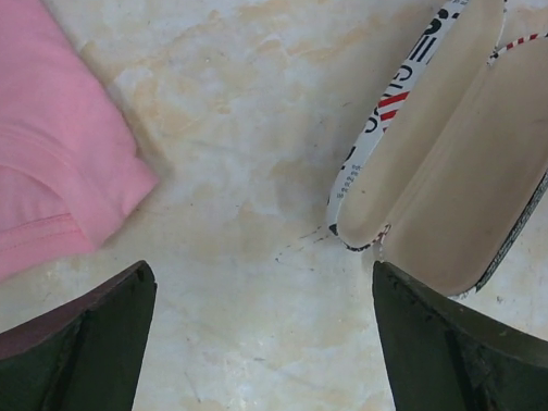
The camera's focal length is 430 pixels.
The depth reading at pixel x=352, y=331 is 9.8 inches.
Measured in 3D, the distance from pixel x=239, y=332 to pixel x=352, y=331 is 2.6 inches.
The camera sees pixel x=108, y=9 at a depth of 9.2 inches.
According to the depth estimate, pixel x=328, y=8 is 9.8 inches from the camera.
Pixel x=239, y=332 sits 9.5 inches from the camera.
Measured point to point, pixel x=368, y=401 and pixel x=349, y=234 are 4.1 inches apart.
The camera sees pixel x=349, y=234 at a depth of 9.0 inches.
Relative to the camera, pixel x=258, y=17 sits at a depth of 9.6 inches.
